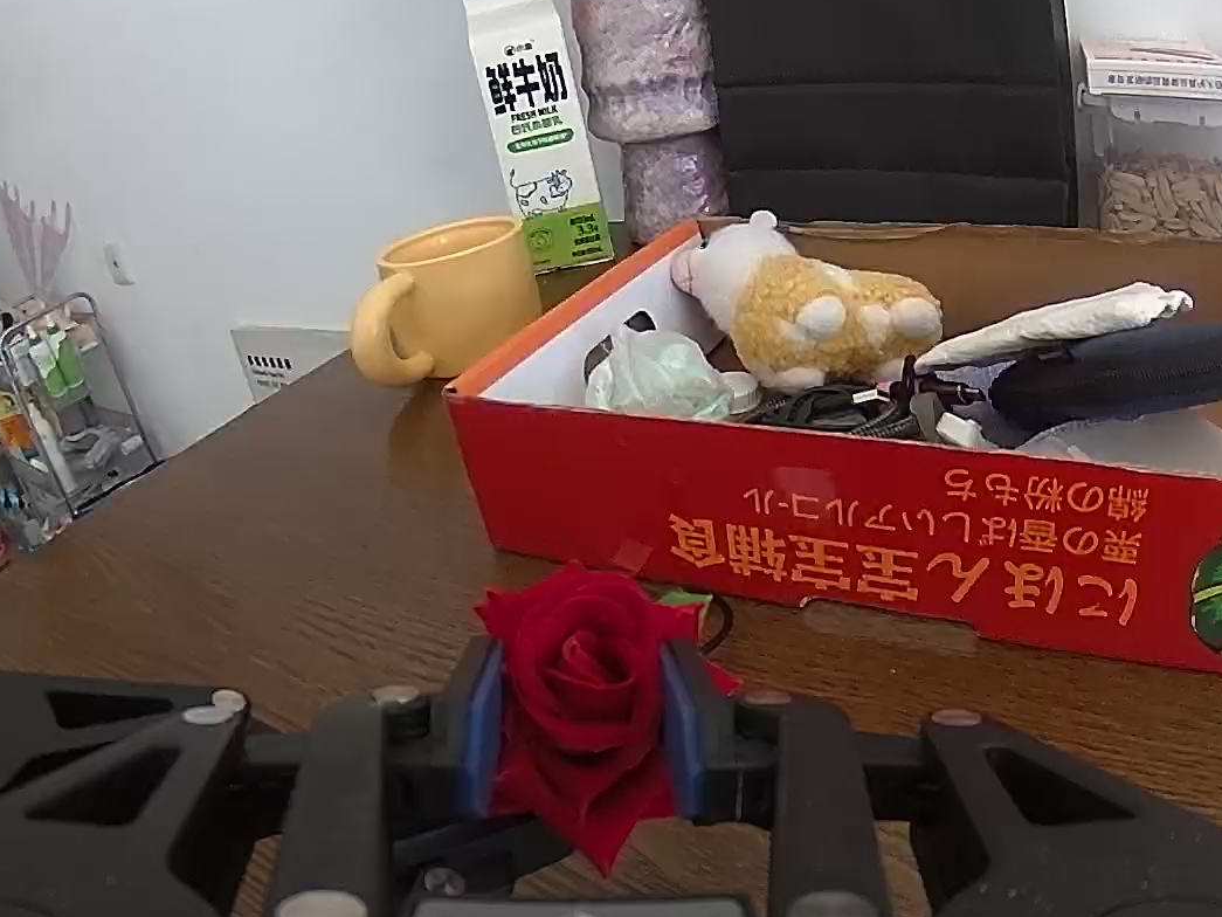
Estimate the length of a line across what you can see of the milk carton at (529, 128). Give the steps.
Actual span: about 7.1 cm
Edges: (493, 137), (583, 117)
Span in the image = sqrt((583 - 493)^2 + (137 - 117)^2) = 92 px
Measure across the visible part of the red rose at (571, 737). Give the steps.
Actual span: about 4.3 cm
Edges: (560, 835), (592, 572)
Span in the image = sqrt((592 - 560)^2 + (835 - 572)^2) = 265 px
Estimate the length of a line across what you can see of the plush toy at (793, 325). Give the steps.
Actual span: about 6.2 cm
Edges: (765, 386), (823, 262)
Span in the image = sqrt((823 - 765)^2 + (386 - 262)^2) = 137 px
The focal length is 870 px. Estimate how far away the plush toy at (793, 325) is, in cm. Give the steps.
Distance = focal length * actual span / span in the image = 870 * 6.2 / 137 = 39.4 cm
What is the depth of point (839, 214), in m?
0.584
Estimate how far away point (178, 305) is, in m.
1.438
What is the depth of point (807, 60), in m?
0.544
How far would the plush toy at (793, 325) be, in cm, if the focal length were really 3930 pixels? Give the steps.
Distance = focal length * actual span / span in the image = 3930 * 6.2 / 137 = 177.9 cm
